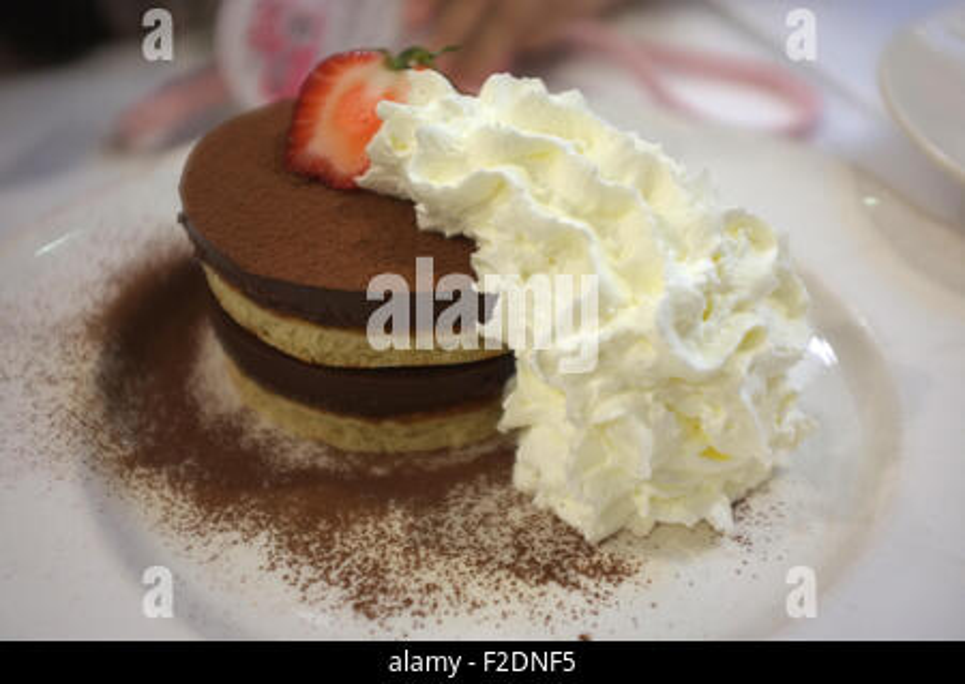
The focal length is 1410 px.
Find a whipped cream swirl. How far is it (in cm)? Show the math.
Position in the image: (655, 299)
Edge pixels: (432, 71), (745, 492)
Apparent size = sqrt((745 - 432)^2 + (492 - 71)^2) = 525 px
Physical size ≈ 11.4 cm
Depth = focal length * physical size / apparent size = 1410 * 11.4 / 525 = 30.6 cm
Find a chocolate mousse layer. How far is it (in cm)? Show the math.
Position in the image: (361, 380)
Edge pixels: (228, 354), (498, 395)
Apparent size = sqrt((498 - 228)^2 + (395 - 354)^2) = 273 px
Physical size ≈ 6.4 cm
Depth = focal length * physical size / apparent size = 1410 * 6.4 / 273 = 33.1 cm
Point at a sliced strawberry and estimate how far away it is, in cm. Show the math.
Position in the image: (346, 112)
Edge pixels: (301, 172), (410, 48)
Apparent size = sqrt((410 - 301)^2 + (172 - 48)^2) = 165 px
Physical size ≈ 3.9 cm
Depth = focal length * physical size / apparent size = 1410 * 3.9 / 165 = 33.3 cm
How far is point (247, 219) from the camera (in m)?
0.323
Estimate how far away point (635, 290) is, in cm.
29.9
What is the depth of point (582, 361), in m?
0.294
